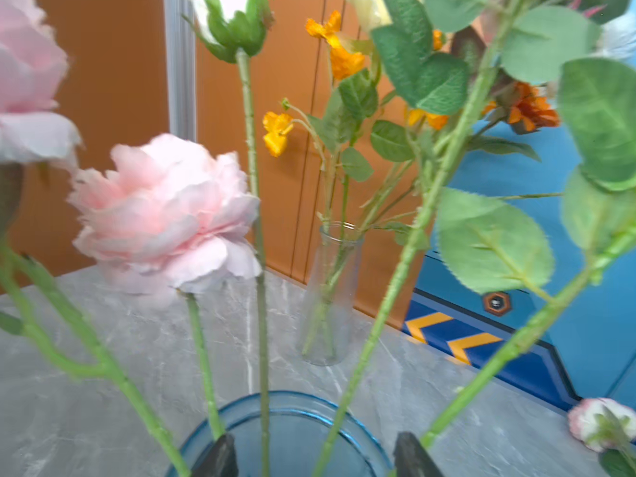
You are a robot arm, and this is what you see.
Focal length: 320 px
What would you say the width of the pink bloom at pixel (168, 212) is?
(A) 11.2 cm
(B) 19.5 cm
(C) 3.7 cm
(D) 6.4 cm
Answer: (D) 6.4 cm
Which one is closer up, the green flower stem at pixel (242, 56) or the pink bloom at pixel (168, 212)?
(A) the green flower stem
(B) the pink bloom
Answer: (B) the pink bloom
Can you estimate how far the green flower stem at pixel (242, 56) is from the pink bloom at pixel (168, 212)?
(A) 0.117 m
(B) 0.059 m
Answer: (A) 0.117 m
